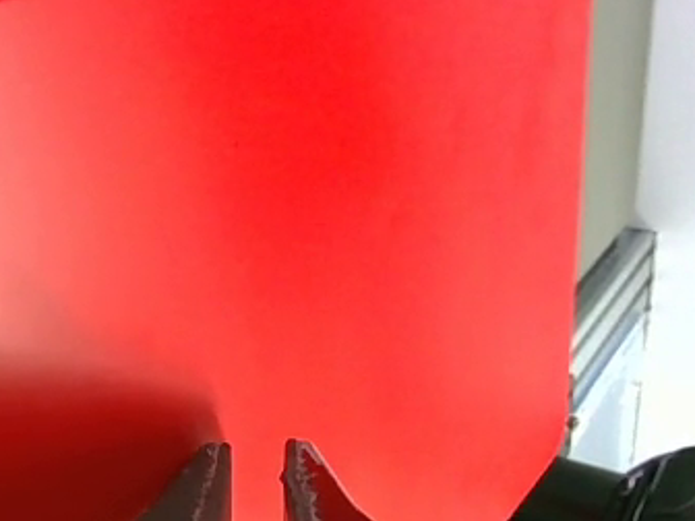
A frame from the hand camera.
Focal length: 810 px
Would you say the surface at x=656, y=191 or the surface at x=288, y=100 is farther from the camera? The surface at x=656, y=191 is deeper.
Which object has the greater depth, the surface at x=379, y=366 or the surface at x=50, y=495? Looks like the surface at x=379, y=366.
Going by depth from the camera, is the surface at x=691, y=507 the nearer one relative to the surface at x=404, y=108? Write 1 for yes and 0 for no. 0
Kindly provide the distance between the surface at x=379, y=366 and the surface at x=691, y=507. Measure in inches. Approximately 11.9 inches.
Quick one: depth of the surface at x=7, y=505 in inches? Around 4.3 inches.
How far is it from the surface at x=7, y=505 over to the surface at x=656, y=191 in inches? About 26.3 inches, straight-line.
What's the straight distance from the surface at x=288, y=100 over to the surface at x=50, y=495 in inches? roughly 3.1 inches
